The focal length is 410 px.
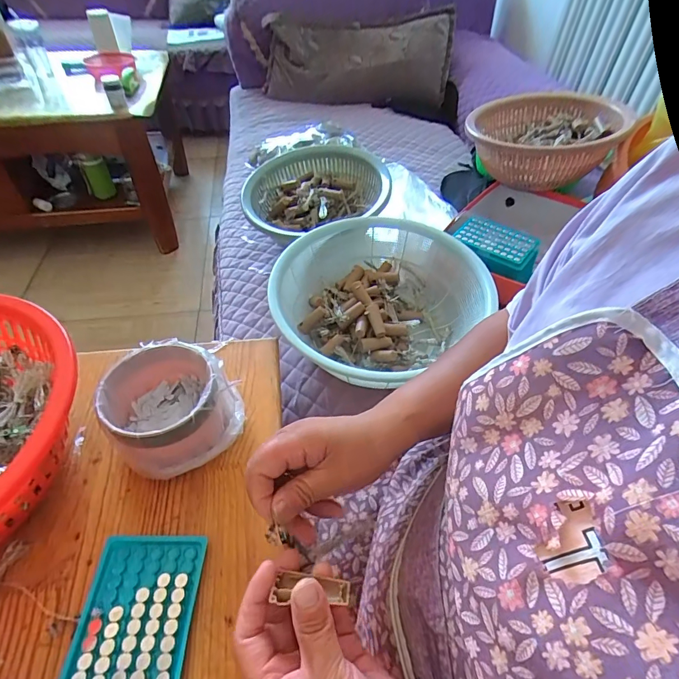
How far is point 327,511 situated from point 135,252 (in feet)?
4.70

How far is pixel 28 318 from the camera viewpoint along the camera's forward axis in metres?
0.44

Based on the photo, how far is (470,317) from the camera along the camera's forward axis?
0.65 meters

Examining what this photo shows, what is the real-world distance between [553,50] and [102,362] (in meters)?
1.50

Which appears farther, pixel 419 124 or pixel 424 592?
pixel 419 124

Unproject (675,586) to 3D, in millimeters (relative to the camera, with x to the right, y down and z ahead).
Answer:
(123, 90, 149)

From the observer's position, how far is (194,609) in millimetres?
361

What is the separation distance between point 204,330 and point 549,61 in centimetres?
140.0

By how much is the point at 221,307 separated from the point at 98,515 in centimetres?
44.5

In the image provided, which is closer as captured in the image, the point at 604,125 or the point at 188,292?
the point at 604,125

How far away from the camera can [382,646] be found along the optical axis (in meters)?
0.30

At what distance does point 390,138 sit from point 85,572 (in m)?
1.20

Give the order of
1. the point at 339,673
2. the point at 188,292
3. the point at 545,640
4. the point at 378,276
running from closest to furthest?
the point at 545,640
the point at 339,673
the point at 378,276
the point at 188,292

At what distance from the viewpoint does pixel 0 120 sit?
1118 millimetres

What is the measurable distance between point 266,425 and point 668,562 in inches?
15.52

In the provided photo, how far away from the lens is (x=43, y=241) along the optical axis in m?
1.40

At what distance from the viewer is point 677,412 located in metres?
0.17

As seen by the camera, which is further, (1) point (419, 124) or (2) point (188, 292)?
(2) point (188, 292)

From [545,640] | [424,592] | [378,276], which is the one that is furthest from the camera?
[378,276]

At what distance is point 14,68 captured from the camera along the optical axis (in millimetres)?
1291

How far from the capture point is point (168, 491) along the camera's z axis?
1.415 feet

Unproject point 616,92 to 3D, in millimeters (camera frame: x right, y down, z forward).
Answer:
(732, -654, 1083)

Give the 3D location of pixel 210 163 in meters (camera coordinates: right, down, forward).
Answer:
(-0.670, -0.915, 2.135)
